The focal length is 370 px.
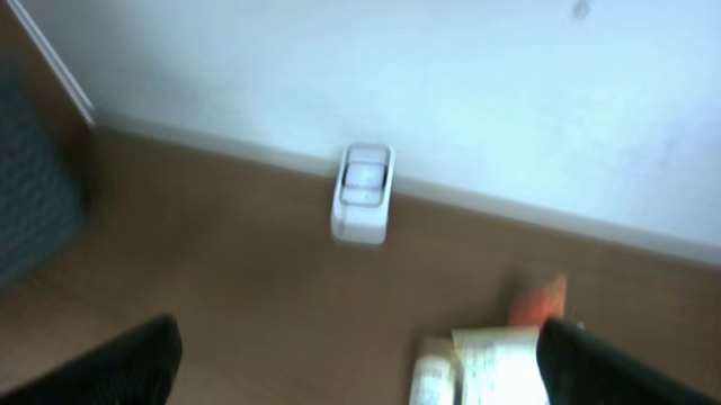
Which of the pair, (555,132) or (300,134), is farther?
(300,134)

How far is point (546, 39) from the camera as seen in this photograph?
436 mm

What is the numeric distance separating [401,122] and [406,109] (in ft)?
0.082

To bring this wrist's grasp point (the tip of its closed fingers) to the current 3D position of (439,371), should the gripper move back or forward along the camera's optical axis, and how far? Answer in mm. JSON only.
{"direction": "forward", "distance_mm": 311}

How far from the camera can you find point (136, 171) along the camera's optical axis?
780mm

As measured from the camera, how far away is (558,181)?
558 mm

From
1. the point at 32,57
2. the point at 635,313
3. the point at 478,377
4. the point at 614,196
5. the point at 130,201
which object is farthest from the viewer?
the point at 32,57

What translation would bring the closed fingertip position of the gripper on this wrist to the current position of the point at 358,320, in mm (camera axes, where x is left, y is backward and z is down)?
(-2, -414, 131)

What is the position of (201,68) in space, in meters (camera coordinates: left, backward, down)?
(0.299, -0.696, -0.255)

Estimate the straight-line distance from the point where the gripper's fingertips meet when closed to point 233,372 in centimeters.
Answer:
44.4

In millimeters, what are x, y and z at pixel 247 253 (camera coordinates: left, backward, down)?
(182, -604, 87)

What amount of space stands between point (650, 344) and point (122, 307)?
731mm

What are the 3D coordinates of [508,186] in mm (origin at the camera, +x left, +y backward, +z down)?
(-248, -598, -24)

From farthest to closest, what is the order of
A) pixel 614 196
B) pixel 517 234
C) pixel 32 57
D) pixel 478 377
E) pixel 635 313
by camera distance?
1. pixel 32 57
2. pixel 517 234
3. pixel 614 196
4. pixel 635 313
5. pixel 478 377

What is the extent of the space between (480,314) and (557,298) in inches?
4.10

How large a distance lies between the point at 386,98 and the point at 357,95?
0.166ft

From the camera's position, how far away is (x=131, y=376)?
0.249 feet

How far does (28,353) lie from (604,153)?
2.754 ft

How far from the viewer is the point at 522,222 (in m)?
0.621

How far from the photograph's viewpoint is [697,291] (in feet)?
1.679

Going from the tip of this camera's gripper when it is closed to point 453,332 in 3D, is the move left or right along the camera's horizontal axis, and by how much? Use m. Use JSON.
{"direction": "right", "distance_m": 0.129}

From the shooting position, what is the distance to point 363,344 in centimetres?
48.3

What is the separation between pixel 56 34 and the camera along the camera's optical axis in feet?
2.598

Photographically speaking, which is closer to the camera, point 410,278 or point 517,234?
point 410,278

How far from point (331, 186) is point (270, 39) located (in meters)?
0.279

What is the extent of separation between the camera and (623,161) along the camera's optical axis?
497 millimetres

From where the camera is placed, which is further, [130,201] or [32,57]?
[32,57]
